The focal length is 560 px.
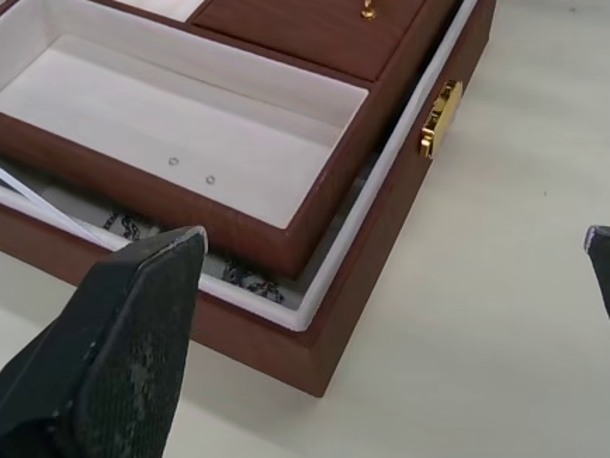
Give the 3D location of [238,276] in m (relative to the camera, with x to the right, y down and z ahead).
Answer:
(-0.024, 0.017, 0.210)

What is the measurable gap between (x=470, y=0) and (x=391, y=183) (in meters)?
0.105

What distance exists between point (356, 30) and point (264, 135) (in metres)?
0.059

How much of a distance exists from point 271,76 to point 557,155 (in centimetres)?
14.4

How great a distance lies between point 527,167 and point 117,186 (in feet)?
0.602

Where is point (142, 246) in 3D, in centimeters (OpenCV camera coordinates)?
(-2.5, 0.3, 8.8)

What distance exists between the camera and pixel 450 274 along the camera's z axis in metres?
0.233

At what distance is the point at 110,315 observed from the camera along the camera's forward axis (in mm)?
68

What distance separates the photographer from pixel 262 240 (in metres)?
0.186

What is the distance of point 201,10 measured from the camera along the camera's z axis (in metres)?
0.247

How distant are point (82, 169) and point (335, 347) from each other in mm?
114

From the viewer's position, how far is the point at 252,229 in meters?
0.183

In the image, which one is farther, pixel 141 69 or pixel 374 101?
pixel 141 69

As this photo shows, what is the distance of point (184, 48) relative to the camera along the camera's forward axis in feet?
0.782

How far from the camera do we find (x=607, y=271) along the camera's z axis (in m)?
0.091

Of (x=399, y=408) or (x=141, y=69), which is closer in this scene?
(x=399, y=408)

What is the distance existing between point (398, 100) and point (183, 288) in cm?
15.8

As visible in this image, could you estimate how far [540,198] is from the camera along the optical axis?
249 mm

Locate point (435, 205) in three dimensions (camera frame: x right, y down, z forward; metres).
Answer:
(0.060, -0.011, 0.253)

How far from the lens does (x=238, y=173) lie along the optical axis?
0.223 metres

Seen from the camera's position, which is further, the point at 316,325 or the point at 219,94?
the point at 219,94
